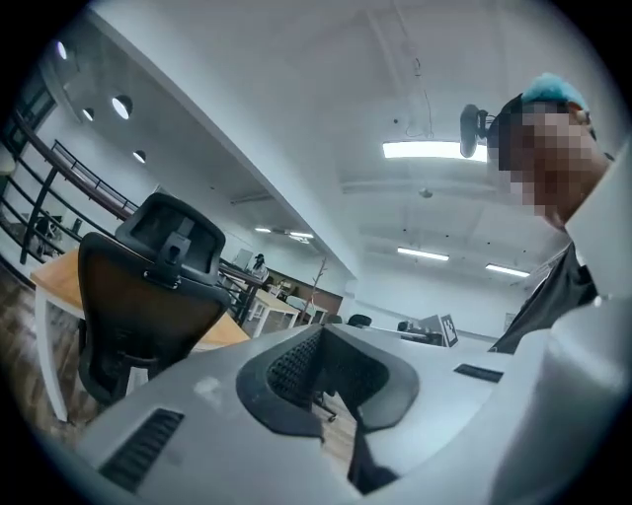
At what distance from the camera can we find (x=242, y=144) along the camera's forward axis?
1357 millimetres

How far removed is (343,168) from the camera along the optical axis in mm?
2671

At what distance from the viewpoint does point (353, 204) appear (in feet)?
11.242

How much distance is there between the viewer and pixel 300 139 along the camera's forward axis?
79.83 inches

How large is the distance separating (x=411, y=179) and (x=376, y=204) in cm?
97.9

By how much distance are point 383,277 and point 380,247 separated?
39.08 inches

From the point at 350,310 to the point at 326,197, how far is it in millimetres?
3501

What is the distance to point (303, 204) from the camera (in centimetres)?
231.7

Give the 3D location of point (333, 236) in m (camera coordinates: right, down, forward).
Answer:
(0.340, -0.333, 3.179)

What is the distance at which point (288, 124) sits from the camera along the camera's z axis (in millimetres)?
1793

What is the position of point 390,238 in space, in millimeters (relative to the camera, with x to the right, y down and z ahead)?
(2074, -382, 3969)

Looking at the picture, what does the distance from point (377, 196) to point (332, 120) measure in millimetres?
1707

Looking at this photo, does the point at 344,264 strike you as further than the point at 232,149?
Yes

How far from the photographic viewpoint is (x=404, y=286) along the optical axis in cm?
411.7

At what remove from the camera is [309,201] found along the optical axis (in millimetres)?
2429

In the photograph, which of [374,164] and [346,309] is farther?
[346,309]

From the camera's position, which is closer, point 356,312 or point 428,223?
point 428,223

